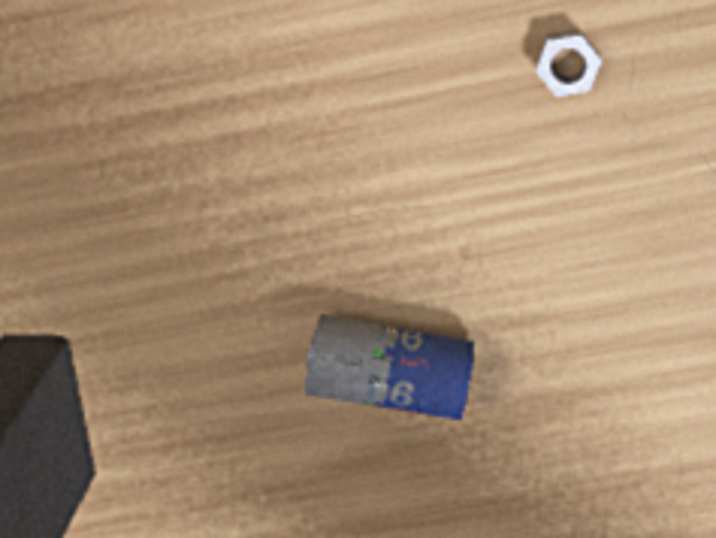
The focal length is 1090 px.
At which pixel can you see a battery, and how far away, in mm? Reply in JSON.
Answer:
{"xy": [388, 367], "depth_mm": 336}

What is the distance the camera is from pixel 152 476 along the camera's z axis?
0.398 m

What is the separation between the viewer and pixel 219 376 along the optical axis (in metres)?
0.375

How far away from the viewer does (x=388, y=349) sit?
1.109 feet

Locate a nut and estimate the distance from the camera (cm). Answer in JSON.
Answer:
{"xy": [575, 80], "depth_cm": 30.6}

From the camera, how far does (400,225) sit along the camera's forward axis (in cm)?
34.0

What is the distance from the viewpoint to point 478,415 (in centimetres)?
36.9

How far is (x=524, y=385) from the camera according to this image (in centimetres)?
36.1

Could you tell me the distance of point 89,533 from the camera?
1.356 ft
